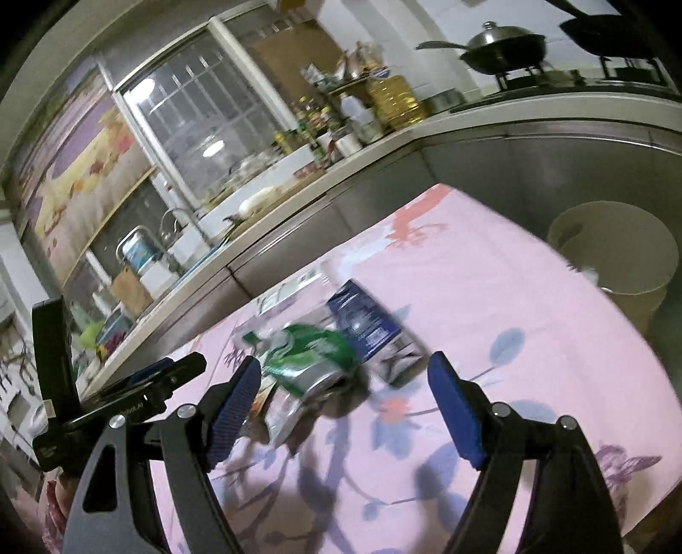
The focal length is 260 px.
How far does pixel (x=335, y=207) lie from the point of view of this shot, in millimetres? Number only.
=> 790
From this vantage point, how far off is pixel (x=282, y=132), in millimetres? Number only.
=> 1168
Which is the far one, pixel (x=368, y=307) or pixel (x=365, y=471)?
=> pixel (x=368, y=307)
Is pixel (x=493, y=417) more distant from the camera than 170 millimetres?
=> No.
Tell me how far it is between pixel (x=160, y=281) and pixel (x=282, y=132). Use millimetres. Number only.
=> 1013
